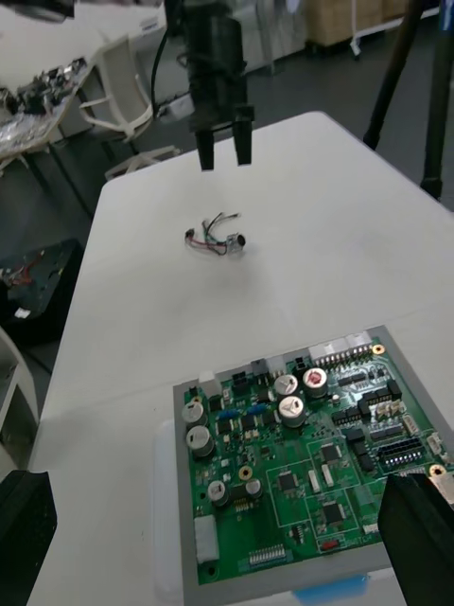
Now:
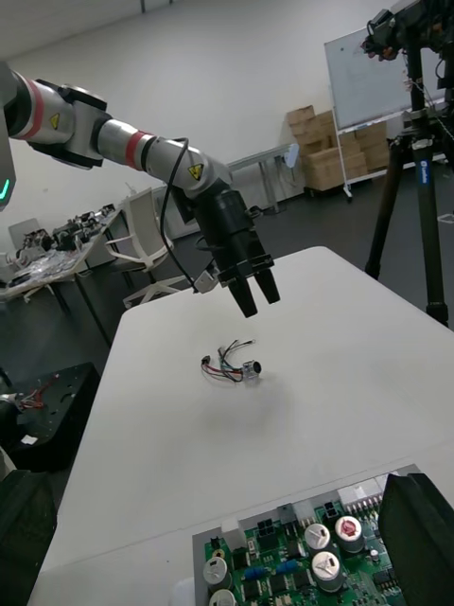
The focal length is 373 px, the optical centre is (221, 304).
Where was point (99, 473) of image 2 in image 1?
[88, 339]
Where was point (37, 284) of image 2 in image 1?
[7, 154]
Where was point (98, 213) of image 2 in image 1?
[68, 69]
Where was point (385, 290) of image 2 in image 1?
[380, 161]
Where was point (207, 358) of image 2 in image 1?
[191, 231]
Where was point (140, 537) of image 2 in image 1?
[129, 391]
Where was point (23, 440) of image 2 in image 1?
[16, 314]
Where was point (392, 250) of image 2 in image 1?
[394, 122]
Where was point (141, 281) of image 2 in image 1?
[122, 153]
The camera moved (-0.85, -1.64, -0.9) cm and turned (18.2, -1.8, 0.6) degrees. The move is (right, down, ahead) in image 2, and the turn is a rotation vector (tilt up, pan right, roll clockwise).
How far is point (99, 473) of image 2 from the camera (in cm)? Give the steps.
In image 1: (88, 339)
Lens distortion: small
Without the rotation = (88, 339) rotated by (-18.2, 1.8, -0.6) degrees = (91, 467)
Disparity in x = 91 - 99 = -8 px, too small to triangulate
Estimated depth ≈ 60.4 cm
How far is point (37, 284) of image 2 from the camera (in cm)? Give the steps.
In image 1: (7, 154)
Lens distortion: small
Without the rotation = (7, 154) rotated by (-18.2, 1.8, -0.6) degrees = (35, 283)
Disparity in x = 35 - 37 = -2 px, too small to triangulate
Estimated depth ≈ 250.9 cm
